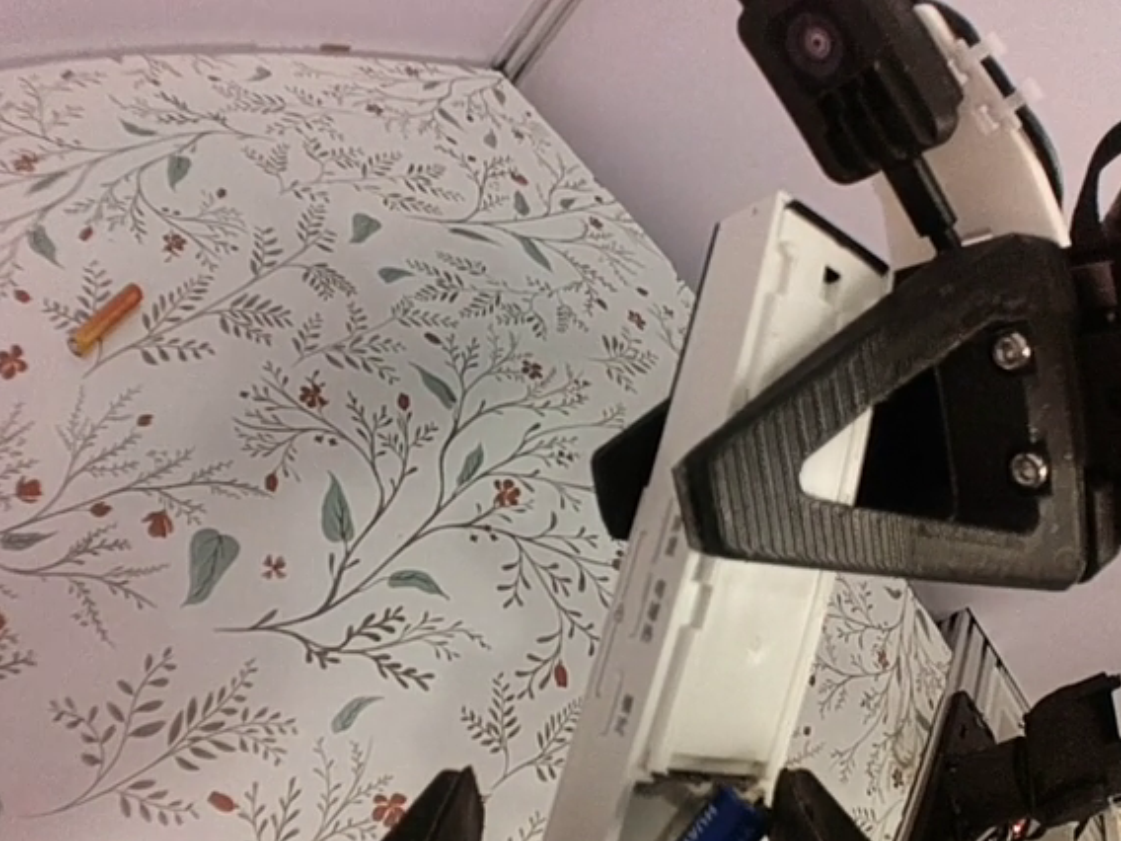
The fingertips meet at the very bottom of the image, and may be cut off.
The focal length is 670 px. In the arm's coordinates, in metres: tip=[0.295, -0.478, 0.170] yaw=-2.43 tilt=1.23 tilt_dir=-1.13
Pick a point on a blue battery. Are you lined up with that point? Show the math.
Blue battery: at (723, 834)
Going straight down, the gripper lands at: (626, 807)
Error right in the image ≈ 0.007 m
Error up in the image ≈ -0.005 m
Image right, in the arm's axes = (cos(yaw), sin(yaw)) = (cos(-2.43), sin(-2.43)) = (-0.757, -0.653)
Image up, in the arm's axes = (-sin(yaw), cos(yaw)) = (0.653, -0.757)
Move = error right × image right + error up × image up = 0.007 × (-0.757, -0.653) + (-0.005) × (0.653, -0.757) = (-0.009, -0.001) m
New position = tip + move = (0.295, -0.478) + (-0.009, -0.001) = (0.286, -0.479) m
Length of the move = √((-0.009)² + (-0.001)²) = 0.009 m
Lined up (within 0.02 m)? 0.009 < 0.02, so yes
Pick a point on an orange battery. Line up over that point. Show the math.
Orange battery: at (119, 308)
Going straight down, the gripper lands at: (626, 807)
Error right in the image ≈ -0.158 m
Error up in the image ≈ 0.178 m
Image right, in the arm's axes = (cos(yaw), sin(yaw)) = (cos(-2.43), sin(-2.43)) = (-0.757, -0.653)
Image up, in the arm's axes = (-sin(yaw), cos(yaw)) = (0.653, -0.757)
Move = error right × image right + error up × image up = -0.158 × (-0.757, -0.653) + 0.178 × (0.653, -0.757) = (0.236, -0.032) m
New position = tip + move = (0.295, -0.478) + (0.236, -0.032) = (0.531, -0.510) m
Length of the move = √(0.236² + (-0.032)²) = 0.238 m
Lined up before the move (within 0.02 m)? 0.238 ≥ 0.02, so no
